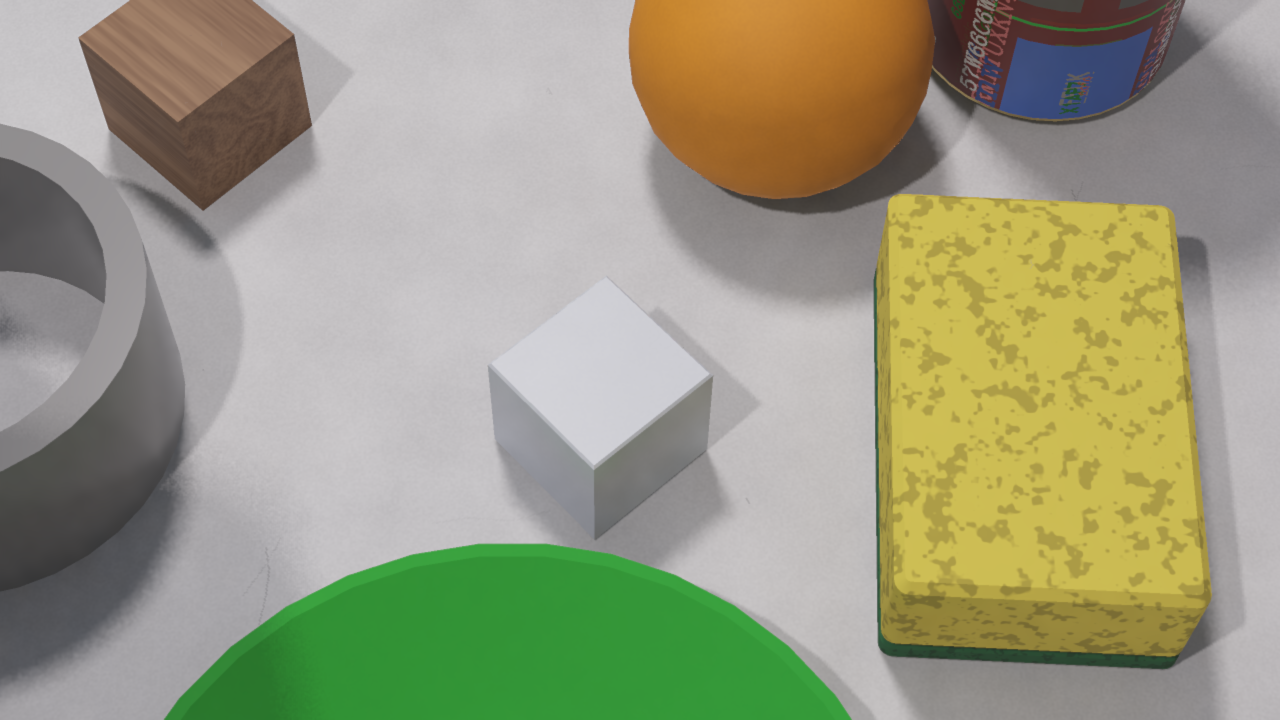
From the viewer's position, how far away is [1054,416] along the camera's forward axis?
1.487 feet

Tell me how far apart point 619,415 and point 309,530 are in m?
0.077

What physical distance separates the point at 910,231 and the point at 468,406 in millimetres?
108

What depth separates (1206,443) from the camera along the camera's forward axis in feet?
1.607

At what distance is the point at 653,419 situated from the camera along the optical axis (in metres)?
0.452

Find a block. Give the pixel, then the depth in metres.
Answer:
(198, 88), 0.494 metres

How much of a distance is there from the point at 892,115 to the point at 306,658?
177mm

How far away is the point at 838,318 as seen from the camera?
50.6 centimetres

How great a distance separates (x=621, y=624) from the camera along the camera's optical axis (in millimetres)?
447

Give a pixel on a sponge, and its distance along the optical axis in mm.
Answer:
(1034,435), 451 mm

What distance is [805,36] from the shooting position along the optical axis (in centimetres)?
47.1

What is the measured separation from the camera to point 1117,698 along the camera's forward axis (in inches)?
18.03

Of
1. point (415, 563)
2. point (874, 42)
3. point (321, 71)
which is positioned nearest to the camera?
point (415, 563)

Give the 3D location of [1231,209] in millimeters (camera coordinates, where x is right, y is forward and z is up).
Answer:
(144, 523, 37)

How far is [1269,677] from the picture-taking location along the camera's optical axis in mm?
461

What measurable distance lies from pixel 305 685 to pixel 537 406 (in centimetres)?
7.5

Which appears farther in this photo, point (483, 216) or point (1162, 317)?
point (483, 216)

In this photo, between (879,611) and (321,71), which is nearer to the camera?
(879,611)

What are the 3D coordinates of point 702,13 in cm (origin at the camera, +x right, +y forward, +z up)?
(1.4, 47.6, 7.7)
